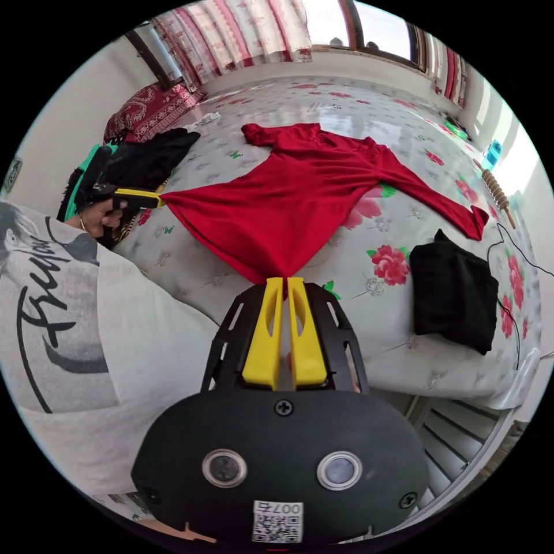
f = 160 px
(1) Pixel (182, 181) vs pixel (391, 212): is the first one nearer the camera? Reply YES or NO.
Solution: NO.
(2) How much depth separates pixel (313, 415) from pixel (186, 254) in millimetres? No need to be exact.
Solution: 440mm.
(3) Distance of pixel (394, 386) relative to pixel (313, 415) in millimetres? No need to be exact.
Solution: 427mm.
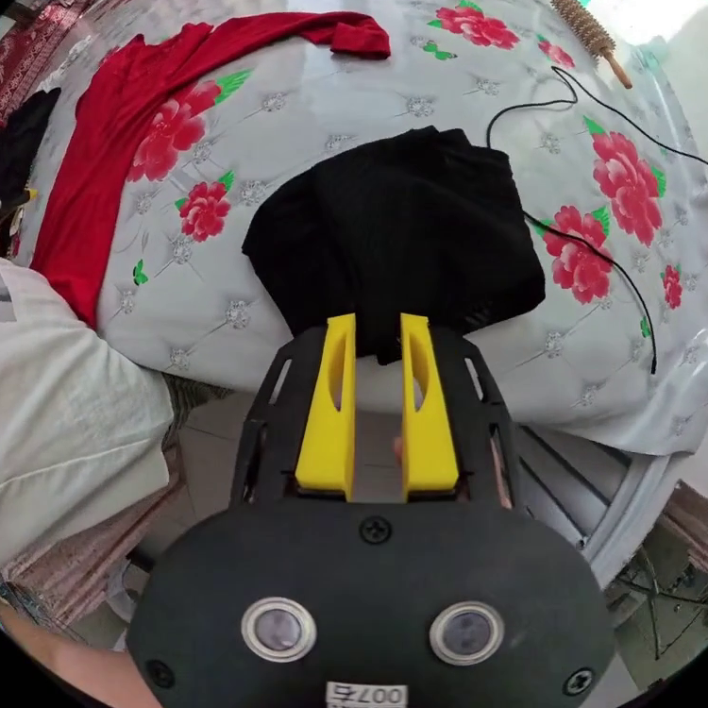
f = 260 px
(4) Distance of pixel (567, 260) relative to pixel (264, 250) in millimetres? No need to be exact.
Solution: 514mm.
